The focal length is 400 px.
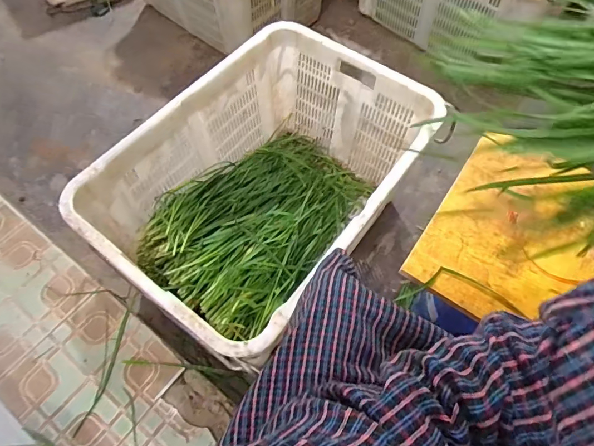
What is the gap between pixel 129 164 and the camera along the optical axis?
0.799 m

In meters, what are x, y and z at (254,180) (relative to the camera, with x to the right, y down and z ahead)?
(-0.114, -0.111, 1.066)

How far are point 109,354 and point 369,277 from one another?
0.626 m

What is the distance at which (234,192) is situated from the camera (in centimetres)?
101.9

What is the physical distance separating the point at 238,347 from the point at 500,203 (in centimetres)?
48.8

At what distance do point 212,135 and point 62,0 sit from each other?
44.41 inches

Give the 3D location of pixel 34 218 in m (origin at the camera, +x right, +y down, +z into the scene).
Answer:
(-0.704, -0.013, 1.079)

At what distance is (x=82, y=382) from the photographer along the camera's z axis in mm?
726

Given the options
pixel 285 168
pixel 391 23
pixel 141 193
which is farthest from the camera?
pixel 391 23

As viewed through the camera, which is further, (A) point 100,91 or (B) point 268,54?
(A) point 100,91

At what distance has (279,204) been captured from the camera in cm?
103.1

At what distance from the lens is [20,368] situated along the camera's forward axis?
2.430ft

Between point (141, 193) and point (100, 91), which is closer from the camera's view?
point (141, 193)

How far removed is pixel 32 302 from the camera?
31.78 inches

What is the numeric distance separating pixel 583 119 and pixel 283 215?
75.0 cm

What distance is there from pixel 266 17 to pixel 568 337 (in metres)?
1.312

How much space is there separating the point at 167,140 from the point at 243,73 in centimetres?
24.5

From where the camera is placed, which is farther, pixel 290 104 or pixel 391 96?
pixel 290 104

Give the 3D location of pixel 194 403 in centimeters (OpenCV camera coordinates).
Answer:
(-18.6, 32.8, 73.2)

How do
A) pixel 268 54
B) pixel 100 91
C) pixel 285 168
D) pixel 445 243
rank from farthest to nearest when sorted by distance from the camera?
pixel 100 91 → pixel 285 168 → pixel 268 54 → pixel 445 243

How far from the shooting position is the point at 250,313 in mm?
882

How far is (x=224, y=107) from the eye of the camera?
3.157ft

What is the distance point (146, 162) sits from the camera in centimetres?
83.8
